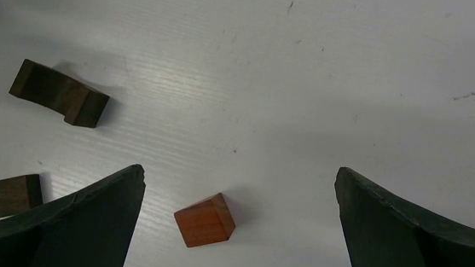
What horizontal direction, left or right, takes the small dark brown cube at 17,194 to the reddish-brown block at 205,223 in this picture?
right
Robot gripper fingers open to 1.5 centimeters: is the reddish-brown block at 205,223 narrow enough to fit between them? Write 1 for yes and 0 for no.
0
